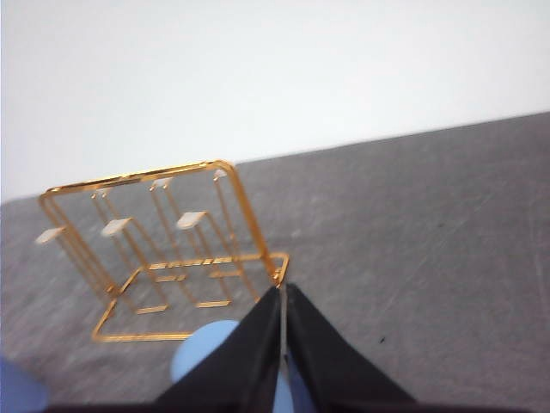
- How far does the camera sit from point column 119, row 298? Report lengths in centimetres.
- approximately 52 centimetres
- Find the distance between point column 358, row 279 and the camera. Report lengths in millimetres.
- approximately 430 millimetres
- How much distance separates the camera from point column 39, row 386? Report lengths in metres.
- approximately 0.42 metres
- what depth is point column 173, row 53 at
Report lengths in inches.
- approximately 29 inches
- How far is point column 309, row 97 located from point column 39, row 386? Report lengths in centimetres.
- approximately 58 centimetres
